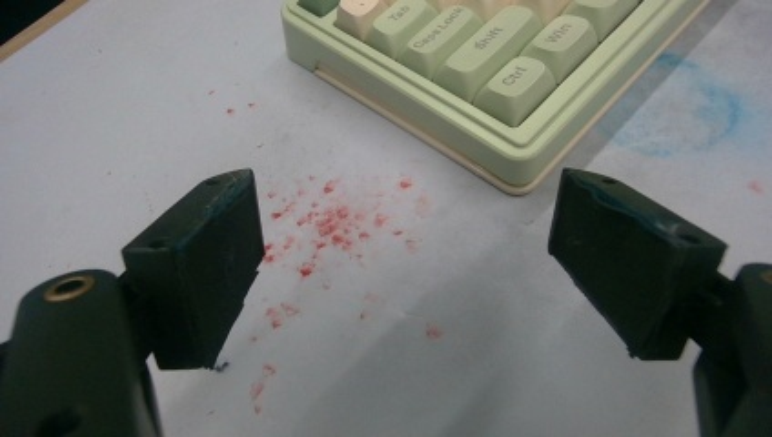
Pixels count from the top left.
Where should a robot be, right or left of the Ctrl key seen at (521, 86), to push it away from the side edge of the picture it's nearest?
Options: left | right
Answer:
right
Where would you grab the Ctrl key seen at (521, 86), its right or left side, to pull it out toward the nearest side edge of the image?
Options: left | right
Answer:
right
